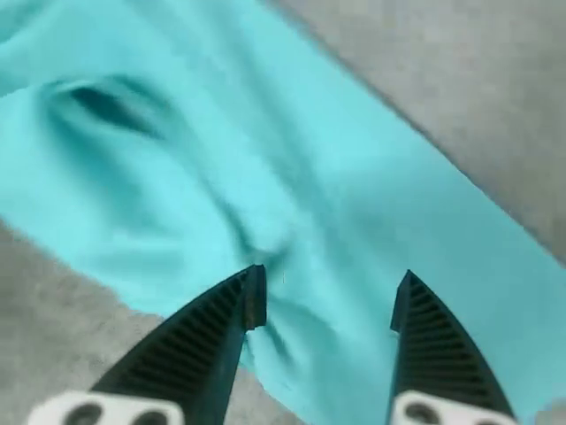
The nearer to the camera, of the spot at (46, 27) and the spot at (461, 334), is the spot at (461, 334).
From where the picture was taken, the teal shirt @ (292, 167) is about 7 in away.
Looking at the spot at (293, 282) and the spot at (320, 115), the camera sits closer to the spot at (320, 115).
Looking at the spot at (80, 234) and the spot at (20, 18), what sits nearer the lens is the spot at (20, 18).
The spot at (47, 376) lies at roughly 8 in from the camera.
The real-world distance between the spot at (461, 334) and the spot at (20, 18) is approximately 7 in.
